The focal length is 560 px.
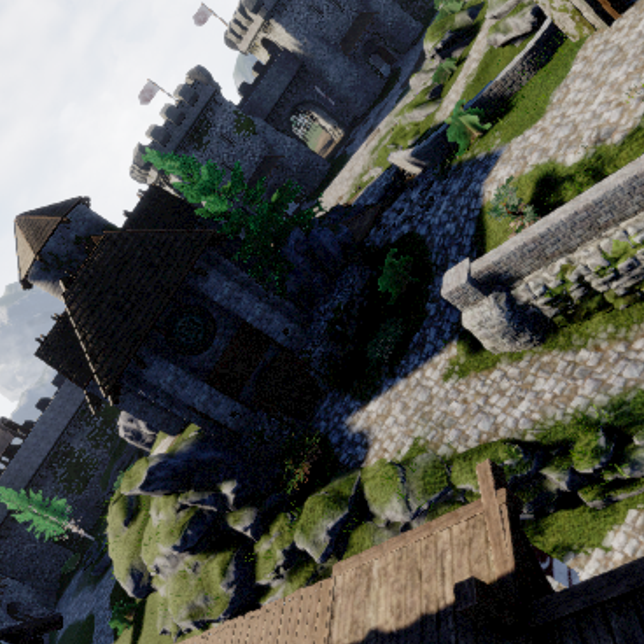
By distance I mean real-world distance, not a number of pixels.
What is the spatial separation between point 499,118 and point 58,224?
75.1 ft

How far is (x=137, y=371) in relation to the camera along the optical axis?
20283 millimetres

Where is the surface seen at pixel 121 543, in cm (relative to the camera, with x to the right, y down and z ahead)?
(-991, 1085, 2737)

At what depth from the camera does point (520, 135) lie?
724 inches

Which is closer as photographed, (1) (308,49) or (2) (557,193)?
(2) (557,193)

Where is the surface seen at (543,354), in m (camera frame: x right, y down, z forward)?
(6.30, 0.91, 16.29)

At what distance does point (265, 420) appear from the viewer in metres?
22.0

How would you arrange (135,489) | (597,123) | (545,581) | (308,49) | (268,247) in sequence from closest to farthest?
(545,581), (597,123), (135,489), (268,247), (308,49)

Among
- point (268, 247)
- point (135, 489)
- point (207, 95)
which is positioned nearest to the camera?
point (135, 489)

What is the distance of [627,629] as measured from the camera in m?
6.30

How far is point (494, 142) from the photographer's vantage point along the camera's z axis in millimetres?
19754

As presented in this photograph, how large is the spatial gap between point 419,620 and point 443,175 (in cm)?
1671

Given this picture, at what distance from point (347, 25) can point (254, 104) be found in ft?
43.9

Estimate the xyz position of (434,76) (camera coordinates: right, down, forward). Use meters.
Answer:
(6.79, -14.99, 34.09)

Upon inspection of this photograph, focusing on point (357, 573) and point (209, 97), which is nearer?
point (357, 573)

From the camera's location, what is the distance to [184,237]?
20.7m

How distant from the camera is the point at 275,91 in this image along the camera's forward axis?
62.0 m

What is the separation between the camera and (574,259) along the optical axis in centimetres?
1485

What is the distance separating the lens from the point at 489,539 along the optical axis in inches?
328

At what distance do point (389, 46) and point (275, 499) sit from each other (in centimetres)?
5763

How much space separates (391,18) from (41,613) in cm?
7000

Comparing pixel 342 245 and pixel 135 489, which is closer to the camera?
pixel 135 489

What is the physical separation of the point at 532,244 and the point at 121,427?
1362 inches
